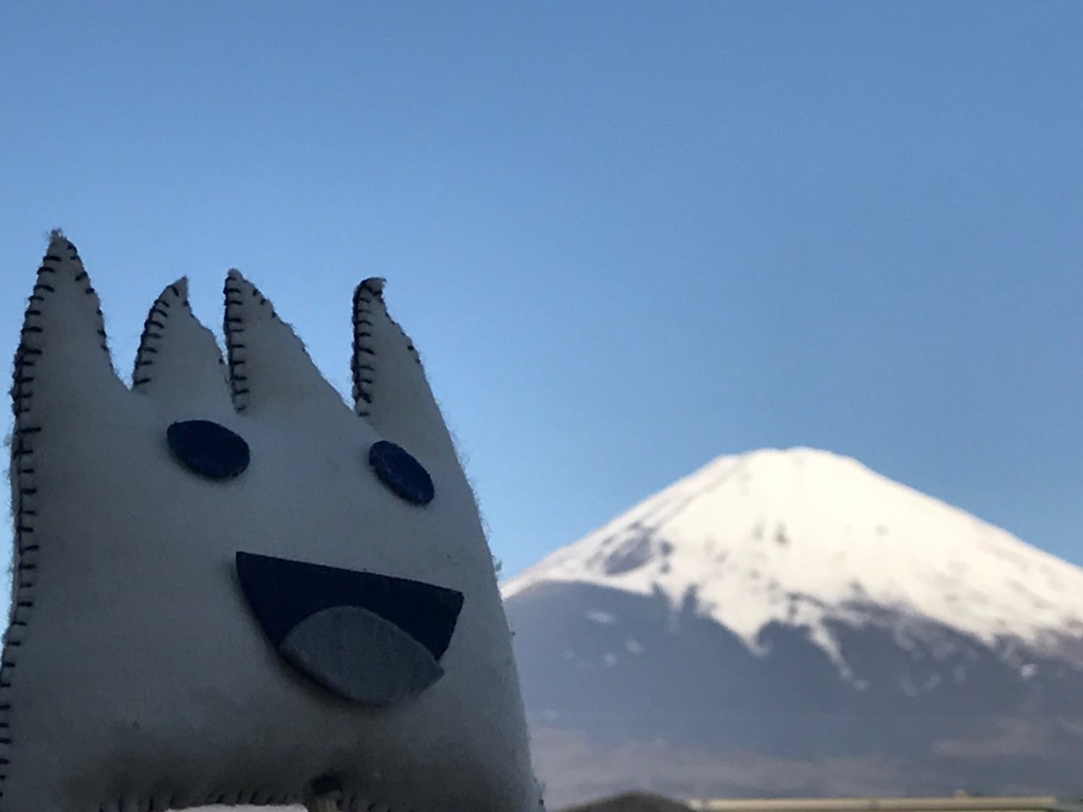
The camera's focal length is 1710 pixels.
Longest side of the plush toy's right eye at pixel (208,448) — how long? 0.013 m
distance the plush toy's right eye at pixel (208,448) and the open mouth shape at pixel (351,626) 0.033 m
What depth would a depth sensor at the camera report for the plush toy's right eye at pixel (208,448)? 0.246 m
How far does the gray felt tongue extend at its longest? 0.022 m
